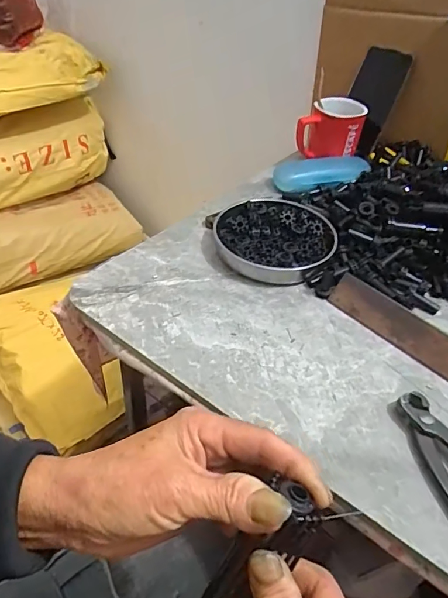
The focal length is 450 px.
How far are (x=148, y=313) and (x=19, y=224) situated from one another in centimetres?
82.9

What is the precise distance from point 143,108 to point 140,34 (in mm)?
219

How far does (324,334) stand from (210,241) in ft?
0.627

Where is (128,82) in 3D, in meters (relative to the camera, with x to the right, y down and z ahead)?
(-0.289, -0.654, 1.350)

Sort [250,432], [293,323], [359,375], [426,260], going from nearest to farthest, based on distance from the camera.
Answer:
[250,432]
[359,375]
[293,323]
[426,260]

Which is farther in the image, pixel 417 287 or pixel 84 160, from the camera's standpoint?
pixel 84 160

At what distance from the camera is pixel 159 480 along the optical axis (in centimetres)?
21.8

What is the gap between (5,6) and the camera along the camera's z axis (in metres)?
0.997

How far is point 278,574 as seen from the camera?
0.225 metres

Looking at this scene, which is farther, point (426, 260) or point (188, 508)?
point (426, 260)

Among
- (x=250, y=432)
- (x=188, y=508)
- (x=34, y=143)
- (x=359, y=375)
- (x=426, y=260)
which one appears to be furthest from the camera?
(x=34, y=143)

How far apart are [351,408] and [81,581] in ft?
0.979

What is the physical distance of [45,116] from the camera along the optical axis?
45.02 inches

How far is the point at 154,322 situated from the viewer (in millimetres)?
438

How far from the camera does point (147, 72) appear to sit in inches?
52.28

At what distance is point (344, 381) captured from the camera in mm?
404

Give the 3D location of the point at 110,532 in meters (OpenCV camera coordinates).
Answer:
(-0.055, 0.114, 0.219)

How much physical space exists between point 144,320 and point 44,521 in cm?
23.1

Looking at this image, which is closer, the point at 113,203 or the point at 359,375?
the point at 359,375

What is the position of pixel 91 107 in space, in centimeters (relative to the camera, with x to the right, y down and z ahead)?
(-39.2, -56.7, 132.2)

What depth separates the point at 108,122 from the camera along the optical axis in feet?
4.577

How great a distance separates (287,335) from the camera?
440 millimetres

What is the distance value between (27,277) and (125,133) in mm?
570
